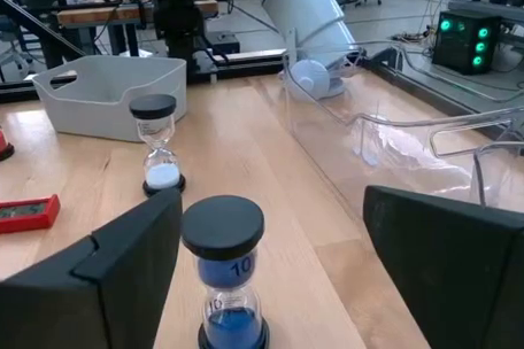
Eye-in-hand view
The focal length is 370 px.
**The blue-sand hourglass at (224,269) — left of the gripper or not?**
yes

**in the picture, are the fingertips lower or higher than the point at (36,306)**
higher

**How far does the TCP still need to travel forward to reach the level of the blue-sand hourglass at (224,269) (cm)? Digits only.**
5.9

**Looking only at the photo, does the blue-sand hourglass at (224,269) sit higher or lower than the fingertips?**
lower

